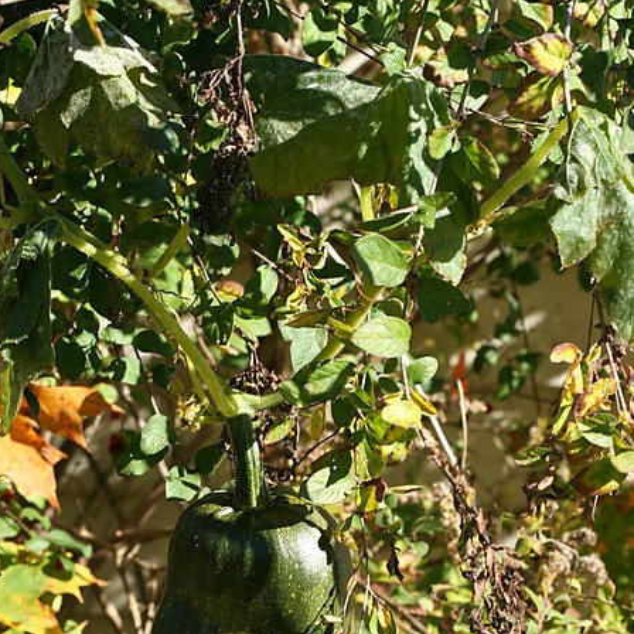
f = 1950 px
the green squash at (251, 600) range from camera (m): 1.41
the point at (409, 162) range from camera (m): 1.21
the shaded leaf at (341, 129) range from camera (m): 1.24
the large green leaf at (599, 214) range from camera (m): 1.22
